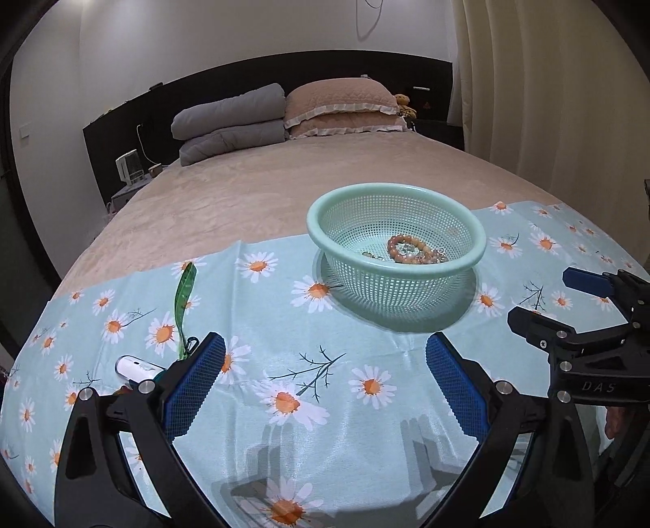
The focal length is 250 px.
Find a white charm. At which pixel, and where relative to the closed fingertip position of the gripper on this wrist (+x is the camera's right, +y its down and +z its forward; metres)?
(136,367), offset (-0.192, 0.071, 0.056)

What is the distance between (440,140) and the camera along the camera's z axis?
1457 mm

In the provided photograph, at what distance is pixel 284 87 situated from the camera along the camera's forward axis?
1330mm

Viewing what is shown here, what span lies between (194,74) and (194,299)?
1719 mm

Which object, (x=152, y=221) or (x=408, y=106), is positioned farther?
(x=408, y=106)

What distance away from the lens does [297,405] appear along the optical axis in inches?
7.33

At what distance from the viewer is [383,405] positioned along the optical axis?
0.180 metres

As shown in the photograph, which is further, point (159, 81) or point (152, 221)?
point (159, 81)

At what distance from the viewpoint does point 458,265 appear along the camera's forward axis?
19.8cm

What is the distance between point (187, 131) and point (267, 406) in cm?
138.0

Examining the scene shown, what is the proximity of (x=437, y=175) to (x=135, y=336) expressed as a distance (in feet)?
2.390

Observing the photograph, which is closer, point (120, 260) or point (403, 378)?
point (403, 378)

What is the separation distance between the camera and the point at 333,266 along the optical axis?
0.887ft

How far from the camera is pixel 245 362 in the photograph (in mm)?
220

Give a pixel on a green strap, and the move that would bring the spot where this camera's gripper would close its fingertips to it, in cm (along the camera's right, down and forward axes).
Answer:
(185,300), offset (-18.4, 1.3, 16.2)

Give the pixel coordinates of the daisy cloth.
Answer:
(284,365)

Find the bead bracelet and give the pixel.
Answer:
(410, 247)

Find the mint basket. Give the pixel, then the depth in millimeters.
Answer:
[396, 231], 378 millimeters

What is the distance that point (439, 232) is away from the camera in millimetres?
335

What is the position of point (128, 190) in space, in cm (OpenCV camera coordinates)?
(-126.4, -47.9, 119.9)

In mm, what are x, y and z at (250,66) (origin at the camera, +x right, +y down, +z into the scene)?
(-480, -1293, 1204)

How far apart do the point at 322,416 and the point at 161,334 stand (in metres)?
0.214
